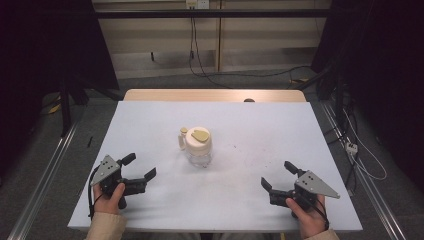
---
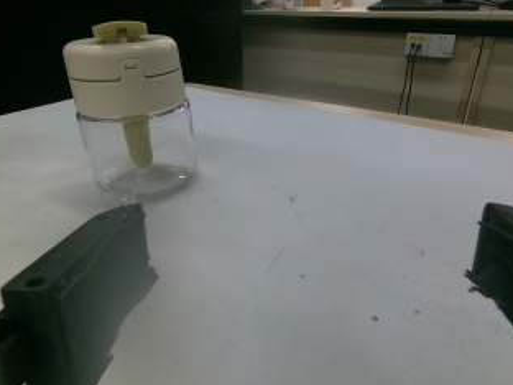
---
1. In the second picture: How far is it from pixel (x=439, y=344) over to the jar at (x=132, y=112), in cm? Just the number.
23.1
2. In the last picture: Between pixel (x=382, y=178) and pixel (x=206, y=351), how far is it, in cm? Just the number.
20.8
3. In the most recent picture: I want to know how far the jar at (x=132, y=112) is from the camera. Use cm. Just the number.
25.2
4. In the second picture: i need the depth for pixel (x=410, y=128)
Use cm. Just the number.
40.1
